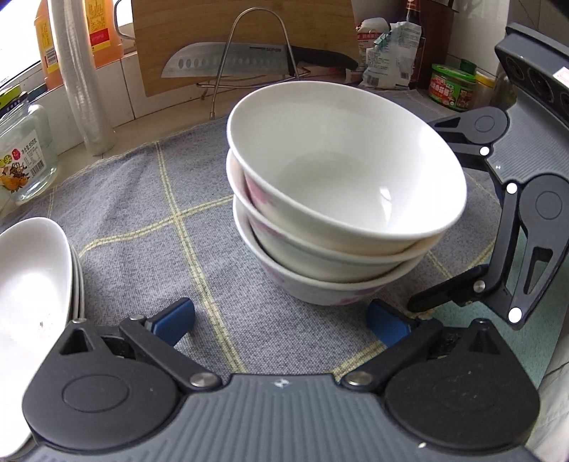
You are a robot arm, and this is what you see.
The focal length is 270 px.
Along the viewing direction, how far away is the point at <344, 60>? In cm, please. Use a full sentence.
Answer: From the viewpoint of this photo, the point at <344, 60> is 34.8 centimeters away.
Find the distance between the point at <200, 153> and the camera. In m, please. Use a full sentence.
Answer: The camera is separated from the point at <200, 153> by 0.264 meters.
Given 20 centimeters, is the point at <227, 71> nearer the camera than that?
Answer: no
